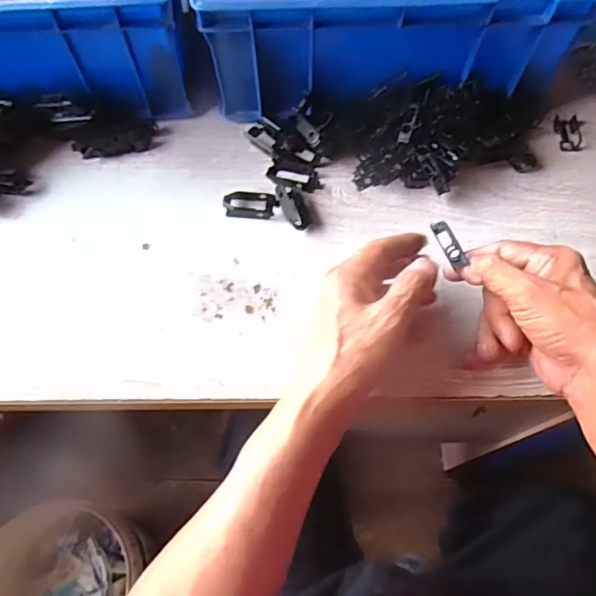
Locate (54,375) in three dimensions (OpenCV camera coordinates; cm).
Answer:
(-19.2, 6.1, 38.2)

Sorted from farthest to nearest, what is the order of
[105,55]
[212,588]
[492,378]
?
[105,55], [492,378], [212,588]

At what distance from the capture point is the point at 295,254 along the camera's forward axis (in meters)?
0.428

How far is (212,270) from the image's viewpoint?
42.2 cm

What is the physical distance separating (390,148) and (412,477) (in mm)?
870

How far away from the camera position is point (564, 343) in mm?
305

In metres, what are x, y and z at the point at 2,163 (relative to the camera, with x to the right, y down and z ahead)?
(-0.268, -0.122, 0.441)

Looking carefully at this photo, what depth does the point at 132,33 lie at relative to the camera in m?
0.410

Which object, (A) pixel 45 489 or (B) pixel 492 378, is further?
(A) pixel 45 489

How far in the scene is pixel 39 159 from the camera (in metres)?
0.464

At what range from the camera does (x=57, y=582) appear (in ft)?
2.908

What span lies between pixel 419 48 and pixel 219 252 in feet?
0.868

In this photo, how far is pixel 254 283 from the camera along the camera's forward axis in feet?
1.367

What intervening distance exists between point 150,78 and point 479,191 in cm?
32.5

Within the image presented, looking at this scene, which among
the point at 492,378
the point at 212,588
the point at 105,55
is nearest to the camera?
the point at 212,588

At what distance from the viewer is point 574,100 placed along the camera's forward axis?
1.639ft

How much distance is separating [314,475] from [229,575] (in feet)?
0.249

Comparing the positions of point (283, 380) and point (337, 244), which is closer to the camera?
point (283, 380)

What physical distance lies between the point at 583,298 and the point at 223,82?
0.355 m

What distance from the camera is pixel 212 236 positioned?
0.438 m

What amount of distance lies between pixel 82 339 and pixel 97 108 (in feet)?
0.714

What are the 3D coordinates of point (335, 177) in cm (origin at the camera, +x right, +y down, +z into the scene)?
(3.6, -11.5, 46.5)

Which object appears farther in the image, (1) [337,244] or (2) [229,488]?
(1) [337,244]
